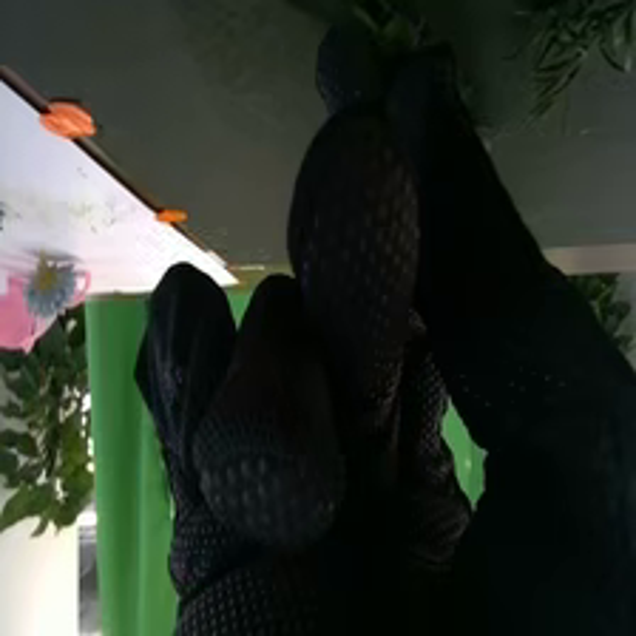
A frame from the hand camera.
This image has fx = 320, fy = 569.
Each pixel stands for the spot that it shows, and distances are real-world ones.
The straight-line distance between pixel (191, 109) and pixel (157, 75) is 0.6in.
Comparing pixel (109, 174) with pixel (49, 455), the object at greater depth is pixel (49, 455).
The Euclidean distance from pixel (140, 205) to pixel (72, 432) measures 119.2in.
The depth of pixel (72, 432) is 98.9in.
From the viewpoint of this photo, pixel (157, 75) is 4.2in away.
